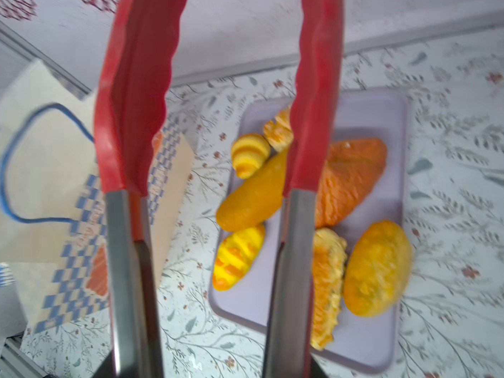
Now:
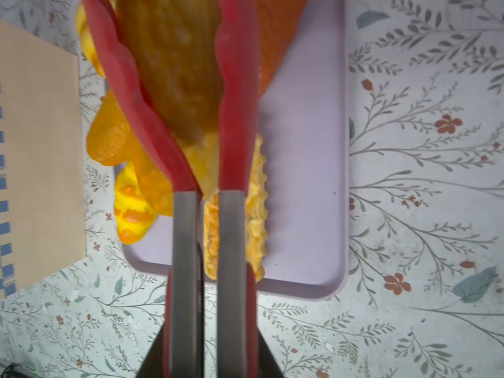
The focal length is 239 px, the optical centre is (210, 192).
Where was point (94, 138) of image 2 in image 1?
[224, 210]
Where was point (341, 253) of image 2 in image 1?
[391, 343]
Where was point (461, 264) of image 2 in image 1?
[485, 376]
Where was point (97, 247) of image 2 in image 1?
[181, 286]
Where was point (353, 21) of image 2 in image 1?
[408, 193]
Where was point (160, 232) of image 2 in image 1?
[241, 288]
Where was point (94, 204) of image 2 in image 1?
[190, 253]
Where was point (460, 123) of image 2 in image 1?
[478, 273]
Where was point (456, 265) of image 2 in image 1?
[481, 376]
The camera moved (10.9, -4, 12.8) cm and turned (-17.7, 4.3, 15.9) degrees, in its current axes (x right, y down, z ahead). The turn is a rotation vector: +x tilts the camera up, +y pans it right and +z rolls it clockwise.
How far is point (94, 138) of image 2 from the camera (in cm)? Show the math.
In image 1: (224, 210)
Lens distortion: small
Without the rotation = (224, 210) rotated by (17.7, -4.3, -15.9) degrees = (200, 134)
Parallax in x = 200 - 94 = 106 px
Pixels from centre = 200 - 210 = -10 px
Depth = (focal length × move right - pixels from centre × move ahead) / parallax = (239 × 10.9 - (-10) × 12.8) / 106 = (2605.1 - (-128)) / 106 = 2733.1 / 106 = 25.8 cm
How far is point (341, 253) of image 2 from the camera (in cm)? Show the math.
In image 1: (391, 343)
Lens distortion: small, but non-square pixels can throw off triangulation
Estimated depth ≈ 21.8 cm
